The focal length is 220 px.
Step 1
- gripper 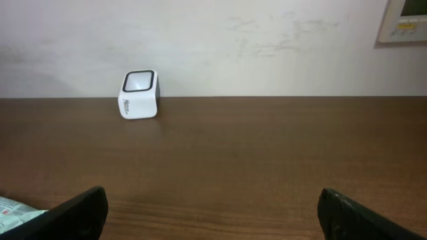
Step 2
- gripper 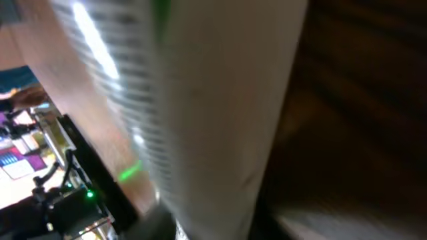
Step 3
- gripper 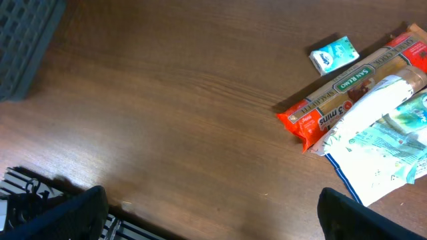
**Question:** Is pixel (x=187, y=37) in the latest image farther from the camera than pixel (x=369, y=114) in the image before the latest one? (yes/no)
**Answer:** yes

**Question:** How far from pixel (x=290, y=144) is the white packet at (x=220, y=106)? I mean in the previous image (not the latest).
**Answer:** 3 cm

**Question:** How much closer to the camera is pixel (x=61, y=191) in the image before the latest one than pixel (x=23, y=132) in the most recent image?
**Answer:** 21 cm

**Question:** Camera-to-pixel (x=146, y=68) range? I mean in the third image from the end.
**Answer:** 62 cm

